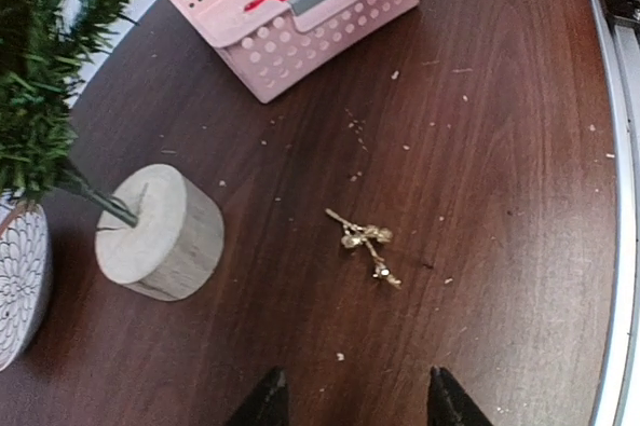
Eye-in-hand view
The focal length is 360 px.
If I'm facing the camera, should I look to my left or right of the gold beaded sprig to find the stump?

Right

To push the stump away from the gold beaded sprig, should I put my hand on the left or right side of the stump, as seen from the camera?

Right

